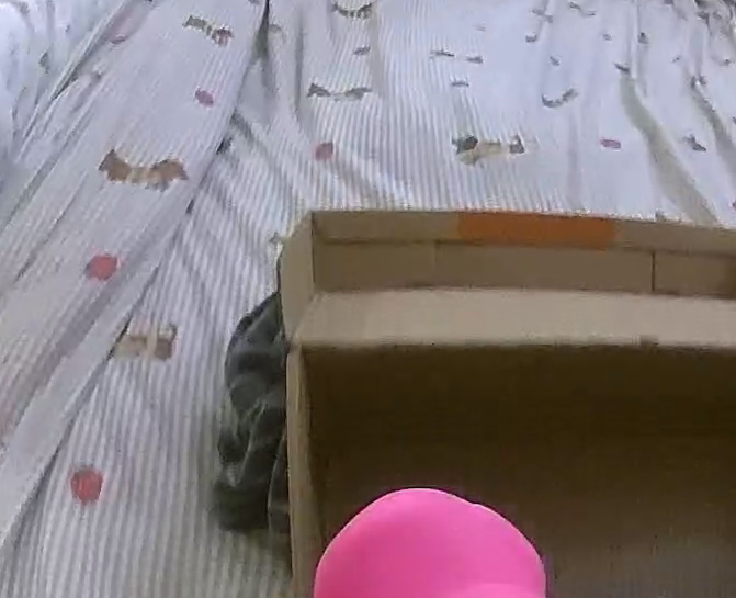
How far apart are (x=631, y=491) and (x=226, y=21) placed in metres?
0.747

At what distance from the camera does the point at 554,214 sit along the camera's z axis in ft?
1.321

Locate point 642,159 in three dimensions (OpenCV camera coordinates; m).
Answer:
(0.277, -0.155, 0.654)

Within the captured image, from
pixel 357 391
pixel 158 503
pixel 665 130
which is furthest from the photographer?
pixel 665 130

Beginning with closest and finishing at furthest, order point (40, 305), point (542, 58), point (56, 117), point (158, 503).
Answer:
point (158, 503) → point (40, 305) → point (56, 117) → point (542, 58)

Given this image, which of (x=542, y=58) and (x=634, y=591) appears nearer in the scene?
(x=634, y=591)

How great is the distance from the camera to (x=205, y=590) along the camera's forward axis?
0.307 metres

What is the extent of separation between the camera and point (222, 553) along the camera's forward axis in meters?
0.325

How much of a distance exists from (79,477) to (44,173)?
0.916 ft

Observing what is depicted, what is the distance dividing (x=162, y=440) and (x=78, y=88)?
1.357 ft

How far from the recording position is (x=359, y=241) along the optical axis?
0.398 metres

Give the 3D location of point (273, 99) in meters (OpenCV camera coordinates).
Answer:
(-0.110, -0.233, 0.755)

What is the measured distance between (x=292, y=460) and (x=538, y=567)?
0.111 metres

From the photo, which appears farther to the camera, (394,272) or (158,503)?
(394,272)

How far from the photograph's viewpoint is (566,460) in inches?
12.19

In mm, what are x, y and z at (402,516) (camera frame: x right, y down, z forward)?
(5, 36, 107)

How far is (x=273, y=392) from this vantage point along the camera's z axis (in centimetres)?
33.3

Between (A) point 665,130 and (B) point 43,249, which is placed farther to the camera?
(A) point 665,130

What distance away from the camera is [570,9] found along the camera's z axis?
44.30 inches

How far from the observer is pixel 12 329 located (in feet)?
1.389

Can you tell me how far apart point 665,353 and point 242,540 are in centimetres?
22.8

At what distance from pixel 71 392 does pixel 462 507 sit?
1.174 ft

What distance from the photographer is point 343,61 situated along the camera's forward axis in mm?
835
